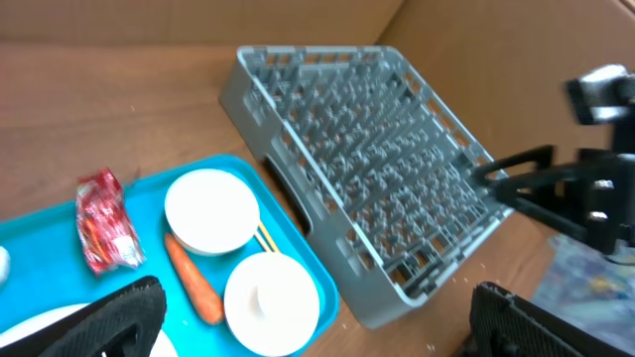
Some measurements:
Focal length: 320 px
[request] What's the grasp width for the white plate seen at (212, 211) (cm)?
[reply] 11.9
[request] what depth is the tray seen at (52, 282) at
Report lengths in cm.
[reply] 33.9
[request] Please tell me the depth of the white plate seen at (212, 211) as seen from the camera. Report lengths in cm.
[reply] 42.7
